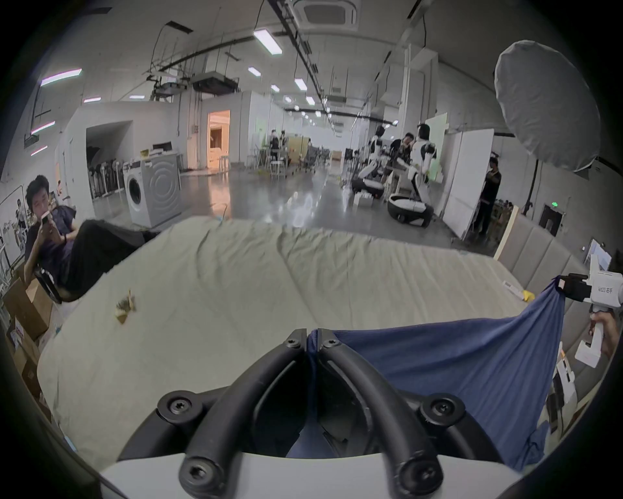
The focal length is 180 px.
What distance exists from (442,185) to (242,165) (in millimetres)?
6325

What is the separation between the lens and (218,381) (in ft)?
0.88

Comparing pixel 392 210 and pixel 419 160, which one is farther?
pixel 392 210

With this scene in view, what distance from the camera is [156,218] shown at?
1.71 meters

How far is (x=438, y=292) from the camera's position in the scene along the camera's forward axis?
1.816 feet

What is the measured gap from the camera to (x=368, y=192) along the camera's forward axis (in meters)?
3.57

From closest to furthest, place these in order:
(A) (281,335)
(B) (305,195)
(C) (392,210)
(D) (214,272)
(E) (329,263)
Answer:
1. (A) (281,335)
2. (D) (214,272)
3. (E) (329,263)
4. (C) (392,210)
5. (B) (305,195)

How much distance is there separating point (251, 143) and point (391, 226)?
19.522 ft

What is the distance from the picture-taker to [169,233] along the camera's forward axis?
736 millimetres

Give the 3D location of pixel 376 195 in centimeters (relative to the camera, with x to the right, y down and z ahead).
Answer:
(135.4, -113.8, 359.8)

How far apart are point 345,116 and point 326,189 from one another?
13.044ft

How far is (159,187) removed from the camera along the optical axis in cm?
163.6

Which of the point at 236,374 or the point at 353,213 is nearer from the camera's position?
the point at 236,374

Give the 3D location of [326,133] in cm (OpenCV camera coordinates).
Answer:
(55.2, -438.8, 604.5)

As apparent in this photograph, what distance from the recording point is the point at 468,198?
6.853 ft

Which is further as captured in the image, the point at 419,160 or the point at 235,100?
the point at 235,100

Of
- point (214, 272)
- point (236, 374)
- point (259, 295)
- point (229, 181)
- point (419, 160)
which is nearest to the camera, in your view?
point (236, 374)

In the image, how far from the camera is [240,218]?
2226 mm

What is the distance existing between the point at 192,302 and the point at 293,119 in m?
7.52

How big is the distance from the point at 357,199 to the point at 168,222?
2970 mm

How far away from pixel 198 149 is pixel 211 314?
25.863 feet

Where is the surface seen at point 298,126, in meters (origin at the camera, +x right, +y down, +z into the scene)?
(-0.526, -4.711, 6.023)

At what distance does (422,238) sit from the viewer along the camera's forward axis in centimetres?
220.6
